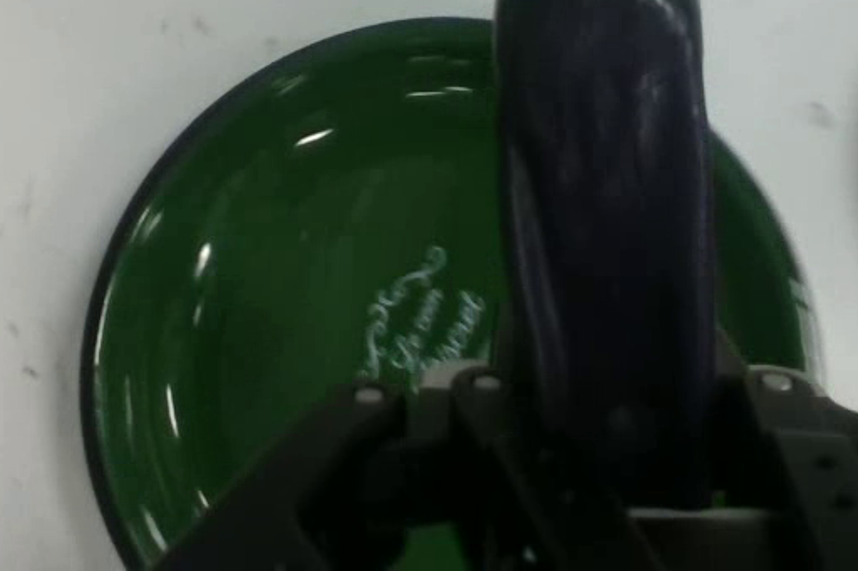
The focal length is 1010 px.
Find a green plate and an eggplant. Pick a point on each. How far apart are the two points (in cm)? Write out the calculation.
Green plate: at (282, 322), depth ≈ 33.5 cm
Eggplant: at (604, 186), depth ≈ 14.5 cm
Difference across the image ≈ 8.9 cm
Depth difference = 33.5 − 14.5 = 19.0 cm
Total distance = √(difference across the image² + depth difference²) = √(8.9² + 19.0²) = 21.0 cm
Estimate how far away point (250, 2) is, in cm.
37.1
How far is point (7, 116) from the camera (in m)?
0.355
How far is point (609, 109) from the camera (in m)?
0.145
